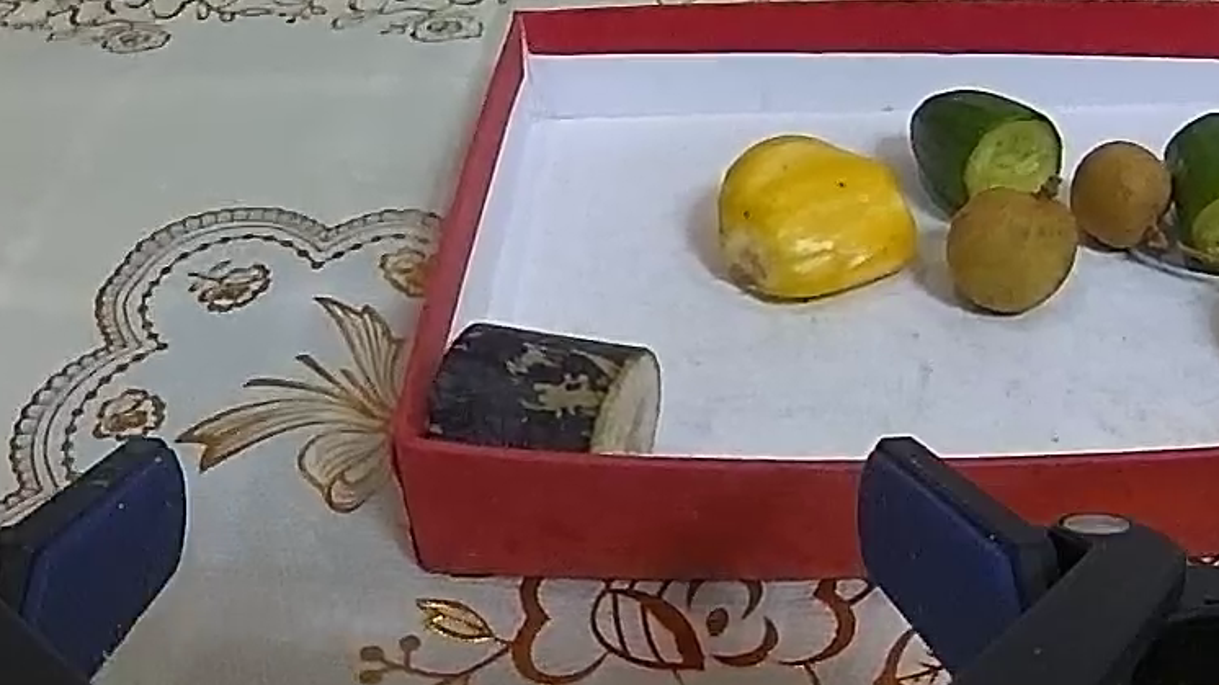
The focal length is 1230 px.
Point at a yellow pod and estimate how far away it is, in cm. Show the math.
Pixel: (811, 221)
Edge pixels: (718, 217), (914, 217)
Size in the image = 914 - 718 = 196 px
True size ≈ 4.6 cm
Depth = focal length × true size / size in the image = 1230 × 4.6 / 196 = 28.9 cm
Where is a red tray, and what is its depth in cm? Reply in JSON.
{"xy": [701, 74], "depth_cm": 35.5}
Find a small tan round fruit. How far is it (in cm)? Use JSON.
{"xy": [1010, 244], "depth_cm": 25.5}
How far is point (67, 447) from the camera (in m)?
0.256
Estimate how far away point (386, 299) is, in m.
0.298
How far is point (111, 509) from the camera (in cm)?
11.4
